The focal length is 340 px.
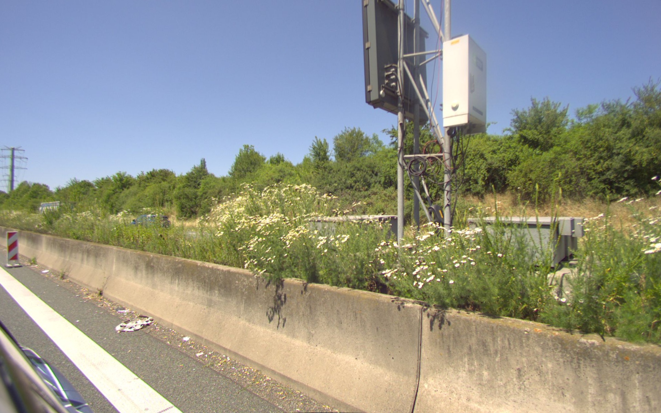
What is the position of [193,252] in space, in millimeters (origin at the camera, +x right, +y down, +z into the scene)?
(-2228, 777, 5791)

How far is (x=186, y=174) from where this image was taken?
5565 cm

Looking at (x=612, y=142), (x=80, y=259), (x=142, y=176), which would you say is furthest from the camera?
(x=142, y=176)

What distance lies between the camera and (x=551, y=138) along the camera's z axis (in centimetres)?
2462

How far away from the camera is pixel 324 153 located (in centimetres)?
4013

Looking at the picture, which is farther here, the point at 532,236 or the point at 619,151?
the point at 619,151

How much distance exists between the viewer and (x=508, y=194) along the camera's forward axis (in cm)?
232

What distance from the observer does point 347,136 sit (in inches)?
1617

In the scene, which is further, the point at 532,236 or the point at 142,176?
the point at 142,176

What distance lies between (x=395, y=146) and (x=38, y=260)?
95.0ft

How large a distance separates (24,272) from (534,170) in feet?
85.1

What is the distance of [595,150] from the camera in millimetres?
21612

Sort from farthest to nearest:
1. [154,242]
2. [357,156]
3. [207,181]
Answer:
[207,181] > [357,156] > [154,242]

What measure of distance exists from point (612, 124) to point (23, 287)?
94.9 feet

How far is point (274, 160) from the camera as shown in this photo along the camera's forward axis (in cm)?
5558

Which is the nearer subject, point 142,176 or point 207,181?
point 207,181

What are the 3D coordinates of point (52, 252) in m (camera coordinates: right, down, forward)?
(-7.31, 1.23, 9.20)

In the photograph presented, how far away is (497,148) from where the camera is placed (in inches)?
1028

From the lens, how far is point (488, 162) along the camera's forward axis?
82.3 feet

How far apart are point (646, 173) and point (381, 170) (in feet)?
62.4

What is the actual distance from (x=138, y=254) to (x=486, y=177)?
83.4ft

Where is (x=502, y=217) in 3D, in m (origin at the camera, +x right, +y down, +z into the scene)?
(1.20, 0.08, 2.32)

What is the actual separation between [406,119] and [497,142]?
2667 centimetres
